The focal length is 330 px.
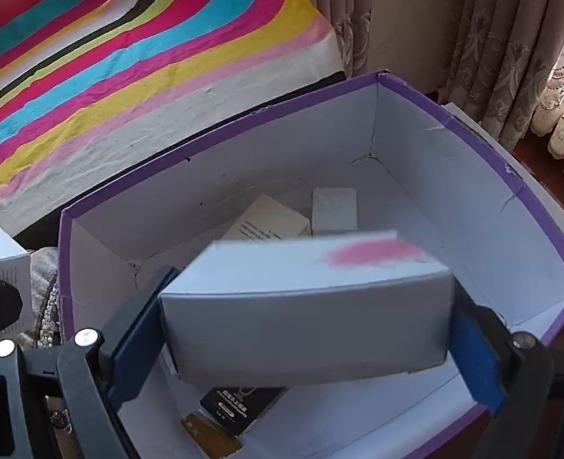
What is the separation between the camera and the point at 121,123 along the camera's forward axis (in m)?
0.270

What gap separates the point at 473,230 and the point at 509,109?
2.362 ft

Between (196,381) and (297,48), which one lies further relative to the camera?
(297,48)

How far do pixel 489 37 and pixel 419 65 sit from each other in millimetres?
253

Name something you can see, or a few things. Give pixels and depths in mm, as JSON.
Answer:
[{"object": "gold packet", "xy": [210, 434], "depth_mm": 216}, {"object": "black carton", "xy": [243, 402], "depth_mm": 213}, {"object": "cream carton", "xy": [270, 224], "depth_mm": 263}]

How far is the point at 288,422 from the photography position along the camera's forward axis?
235 millimetres

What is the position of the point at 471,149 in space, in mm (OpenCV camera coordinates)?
(141, -56, 212)

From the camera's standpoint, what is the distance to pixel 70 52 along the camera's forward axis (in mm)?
389

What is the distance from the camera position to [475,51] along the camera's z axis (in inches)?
26.46

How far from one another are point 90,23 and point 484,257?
27.16 inches

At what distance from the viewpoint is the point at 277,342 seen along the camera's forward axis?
9.1 cm

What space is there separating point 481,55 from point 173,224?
33.45 inches

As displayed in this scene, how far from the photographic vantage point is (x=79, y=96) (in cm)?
30.8

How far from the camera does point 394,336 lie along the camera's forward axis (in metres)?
0.090

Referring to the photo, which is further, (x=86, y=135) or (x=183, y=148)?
(x=86, y=135)

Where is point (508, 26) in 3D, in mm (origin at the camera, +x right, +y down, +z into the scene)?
(535, -460, 530)

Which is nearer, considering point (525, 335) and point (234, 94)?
point (525, 335)

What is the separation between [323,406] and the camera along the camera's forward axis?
238mm
